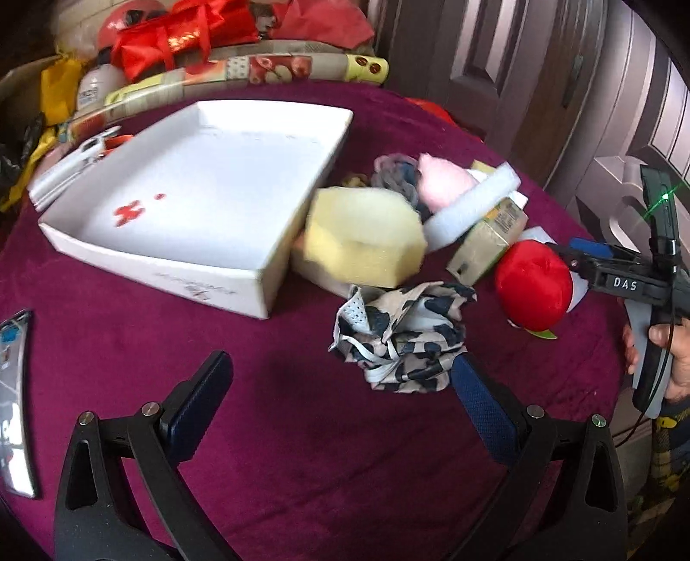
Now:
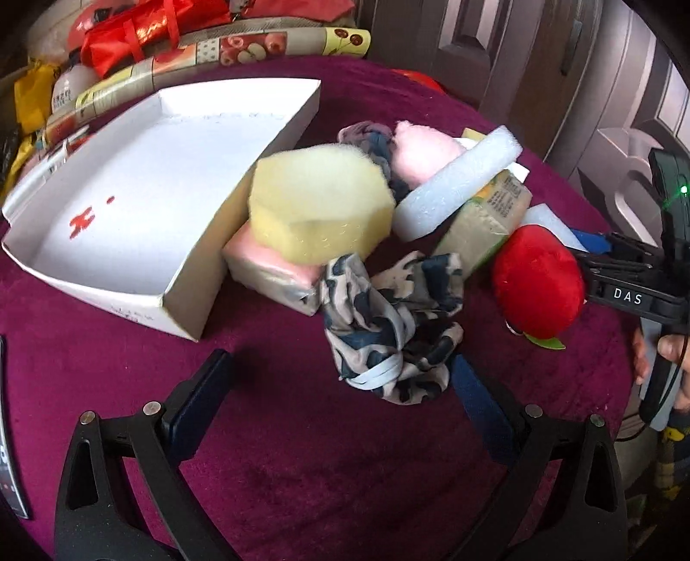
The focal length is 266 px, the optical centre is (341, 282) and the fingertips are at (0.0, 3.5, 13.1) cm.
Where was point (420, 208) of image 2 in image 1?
[442, 226]
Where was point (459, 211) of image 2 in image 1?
[472, 227]
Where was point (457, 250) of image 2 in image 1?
[470, 258]
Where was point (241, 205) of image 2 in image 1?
[302, 219]
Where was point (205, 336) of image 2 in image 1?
[272, 316]
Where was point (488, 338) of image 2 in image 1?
[493, 329]
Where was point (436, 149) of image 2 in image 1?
[452, 180]
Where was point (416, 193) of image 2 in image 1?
[438, 215]
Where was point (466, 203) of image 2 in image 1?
[477, 222]
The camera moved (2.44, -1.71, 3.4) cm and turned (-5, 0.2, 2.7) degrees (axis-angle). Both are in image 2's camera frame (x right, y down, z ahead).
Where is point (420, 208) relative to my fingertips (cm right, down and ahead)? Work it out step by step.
Match in image 1: (442, 226)
Lens distortion: too large to triangulate
Depth by eye ~ 11.5 cm
Right of the camera ~ 3.6 cm
Down from the camera ~ -3.4 cm
Offset = (right, down, depth) - fingertips = (3.6, -3.4, 11.5) - (0.0, 3.5, 13.1) = (3.6, -6.9, -1.6) cm
Would the fingertips close on that exact spot? no
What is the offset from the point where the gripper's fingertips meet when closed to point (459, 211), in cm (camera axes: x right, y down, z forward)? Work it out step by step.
Match in image 1: (472, 227)
Lens distortion: significant, but it mostly cancels in the depth
Corrected for the turn = (472, 227) rotated by (5, -0.2, -2.7) degrees = (471, 196)
Disparity in y = 196 - 211 = -15 px
Pixels from centre = 196 - 282 = -86 px
Depth = (focal length * move down - pixels from centre * move ahead) / disparity = (266 * (-1.71) - (-86) * 3.4) / (-15) = (-454.86 - (-292.4)) / (-15) = -162.46 / (-15) = 10.8 cm
Right of the camera ~ 5.3 cm
Down from the camera ~ -3.2 cm
Offset = (right, down, depth) - fingertips = (5.3, -3.2, 10.8) - (0.0, 3.5, 13.1) = (5.3, -6.7, -2.3) cm
Would the fingertips close on that exact spot? no
